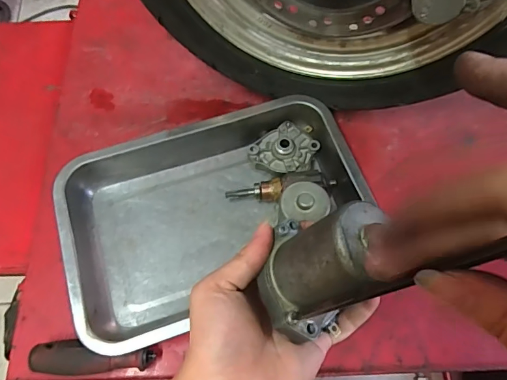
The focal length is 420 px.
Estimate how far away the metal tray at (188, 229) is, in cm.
45.1
